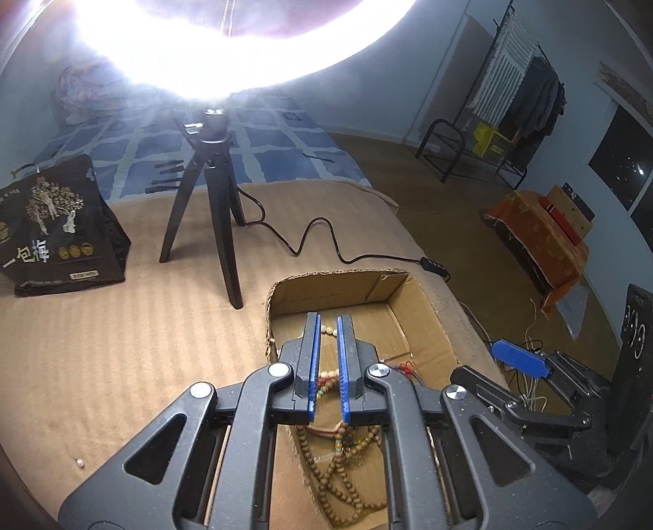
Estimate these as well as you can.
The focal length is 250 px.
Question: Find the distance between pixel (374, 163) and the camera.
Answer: Roughly 143 centimeters from the viewpoint.

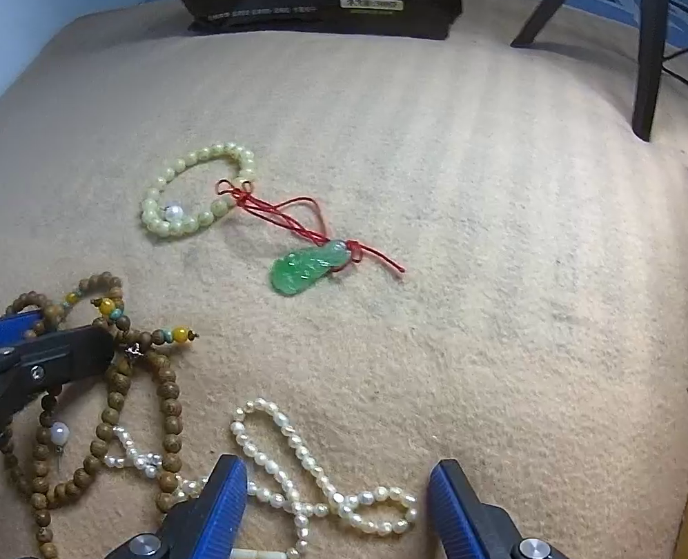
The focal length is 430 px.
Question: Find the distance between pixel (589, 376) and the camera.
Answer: Roughly 13 centimeters from the viewpoint.

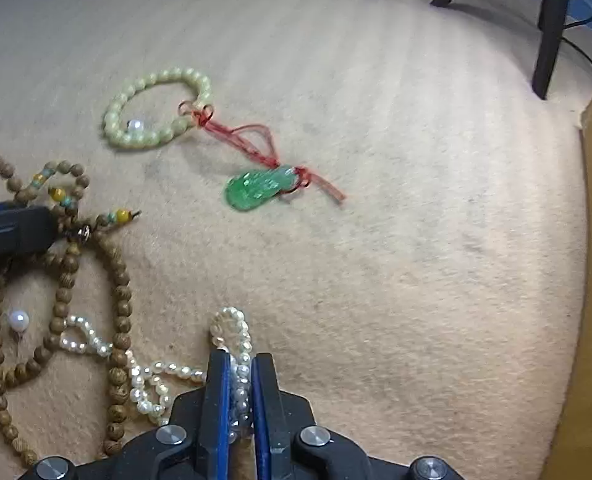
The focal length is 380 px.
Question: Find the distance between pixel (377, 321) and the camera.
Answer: Roughly 14 centimeters from the viewpoint.

